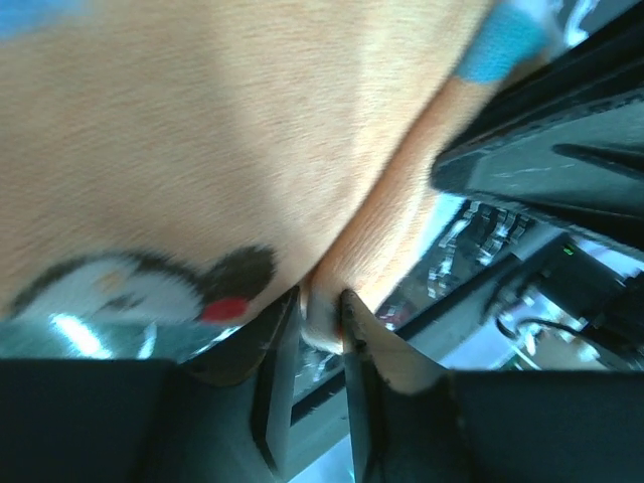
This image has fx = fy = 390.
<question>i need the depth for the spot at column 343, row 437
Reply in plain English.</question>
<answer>Its depth is about 39.4 cm.</answer>
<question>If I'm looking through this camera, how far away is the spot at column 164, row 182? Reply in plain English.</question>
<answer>It's about 7.7 cm away.</answer>
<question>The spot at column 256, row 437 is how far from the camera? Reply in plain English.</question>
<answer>5.9 cm from the camera.</answer>
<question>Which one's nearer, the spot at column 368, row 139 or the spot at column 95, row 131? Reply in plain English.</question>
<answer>The spot at column 95, row 131 is in front.</answer>
